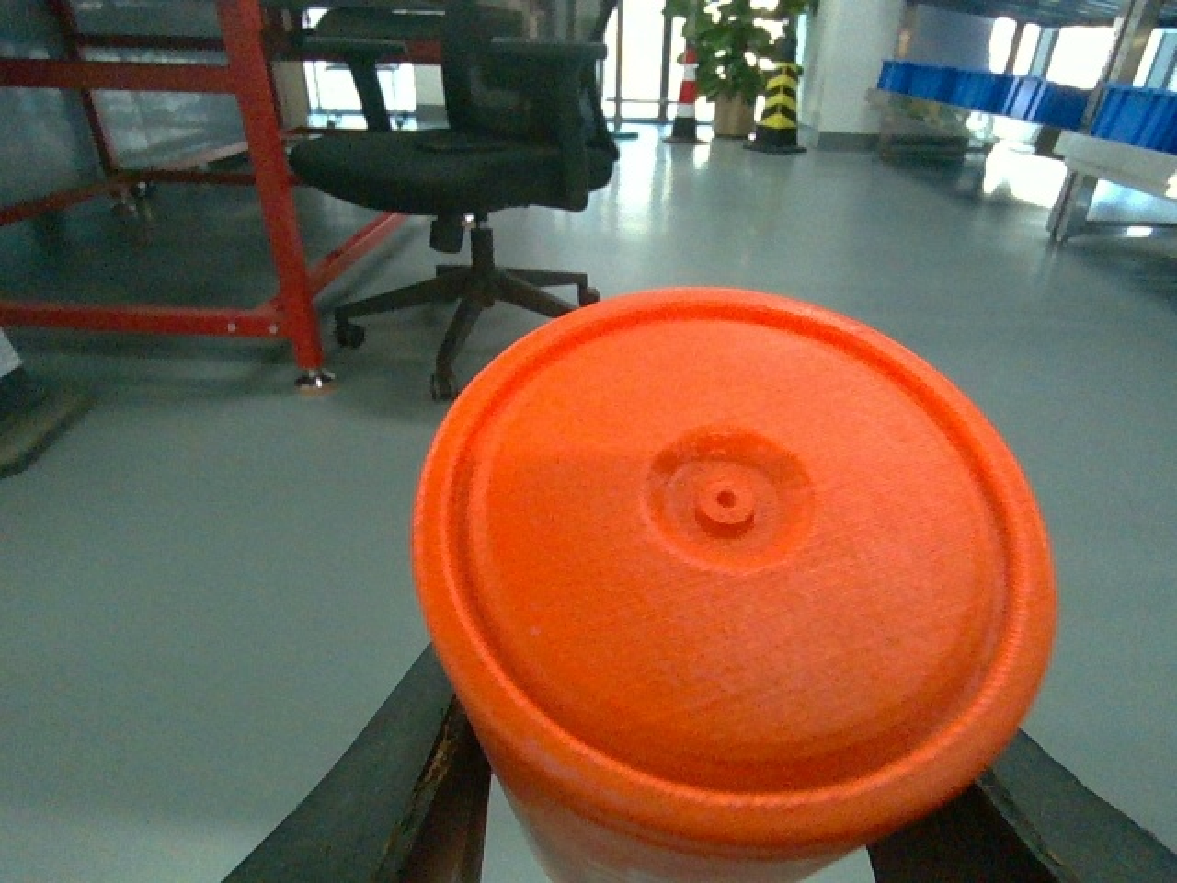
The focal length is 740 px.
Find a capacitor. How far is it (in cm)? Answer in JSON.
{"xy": [736, 580], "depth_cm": 6.1}
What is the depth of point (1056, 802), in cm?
6.5
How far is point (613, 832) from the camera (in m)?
0.061
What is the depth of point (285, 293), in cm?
136.4
